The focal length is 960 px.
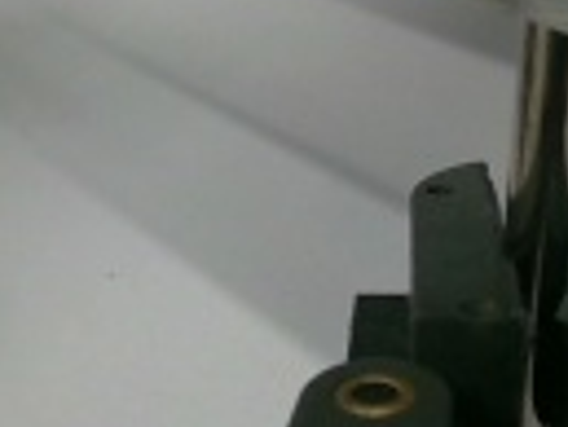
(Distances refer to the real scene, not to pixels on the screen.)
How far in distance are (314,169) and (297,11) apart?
7.1 cm

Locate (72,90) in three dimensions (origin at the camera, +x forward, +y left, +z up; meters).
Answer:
(0.300, 0.062, 0.037)

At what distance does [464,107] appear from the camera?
23.7 cm

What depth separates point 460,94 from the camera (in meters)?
0.241

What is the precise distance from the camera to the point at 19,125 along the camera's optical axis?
0.297 m

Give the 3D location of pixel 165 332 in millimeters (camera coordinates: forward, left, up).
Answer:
(222, 25, -27)

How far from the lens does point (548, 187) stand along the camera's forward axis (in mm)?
78

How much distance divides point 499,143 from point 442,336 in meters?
0.158

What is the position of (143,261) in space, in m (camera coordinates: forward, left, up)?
(0.240, 0.033, -0.012)

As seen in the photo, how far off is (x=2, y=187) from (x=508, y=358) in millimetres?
226

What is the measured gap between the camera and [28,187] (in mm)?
274

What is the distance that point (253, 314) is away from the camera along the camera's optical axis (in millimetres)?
217

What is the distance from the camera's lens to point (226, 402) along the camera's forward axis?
0.668ft

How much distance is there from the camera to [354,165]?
0.237m

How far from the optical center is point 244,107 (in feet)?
0.877
